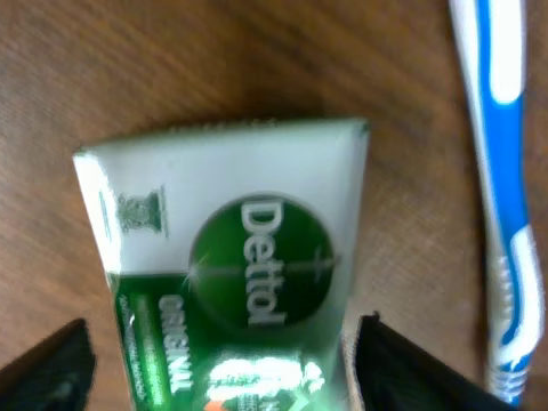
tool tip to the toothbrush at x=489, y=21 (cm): 9.2
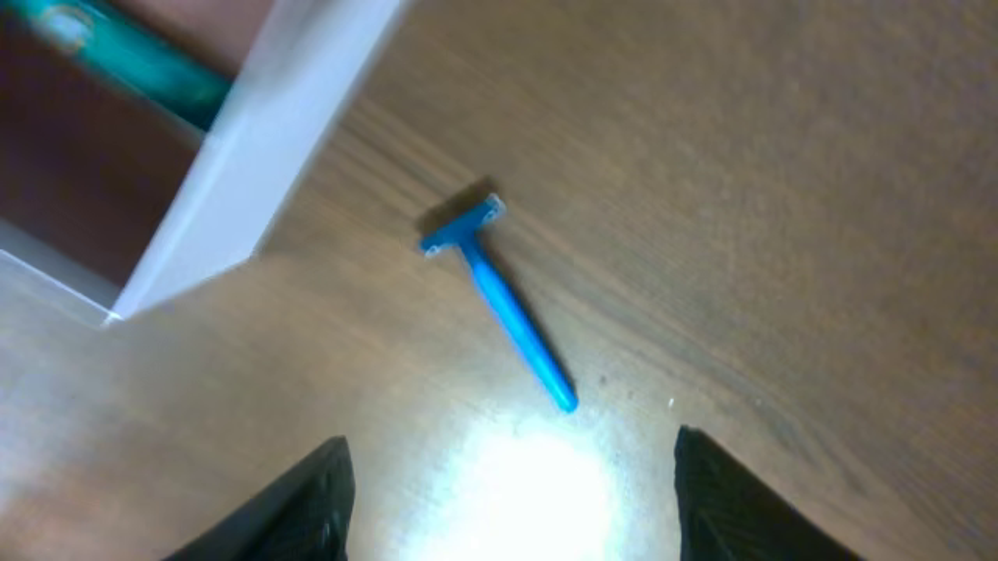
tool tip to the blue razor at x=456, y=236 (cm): 15.3
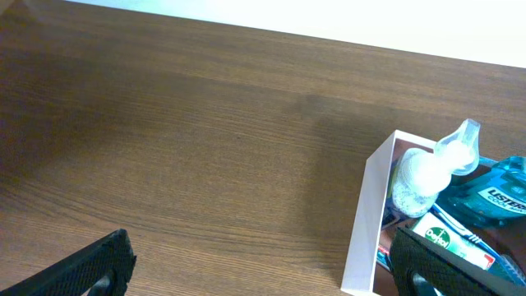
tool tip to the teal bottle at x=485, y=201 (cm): 35.2
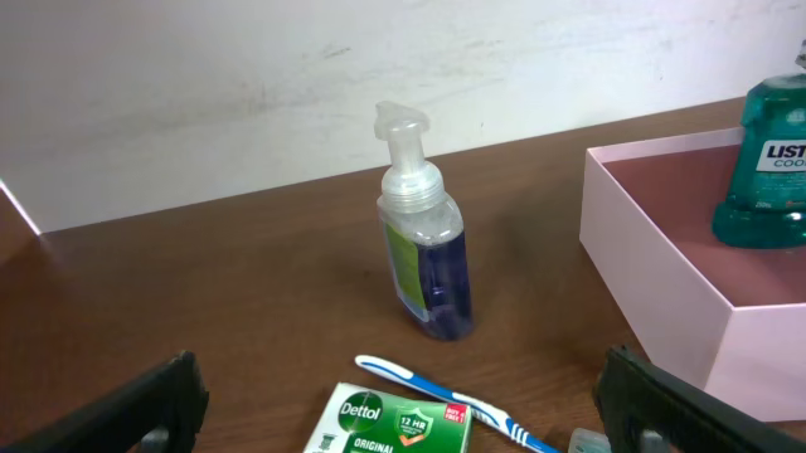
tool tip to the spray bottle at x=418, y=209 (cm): 16.8
